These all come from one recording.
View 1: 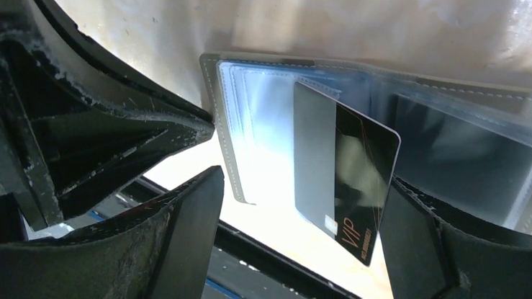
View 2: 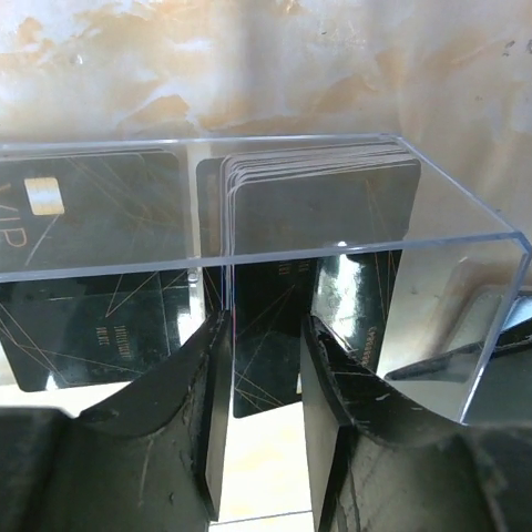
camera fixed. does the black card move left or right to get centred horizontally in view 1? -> left
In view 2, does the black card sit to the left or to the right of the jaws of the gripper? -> left
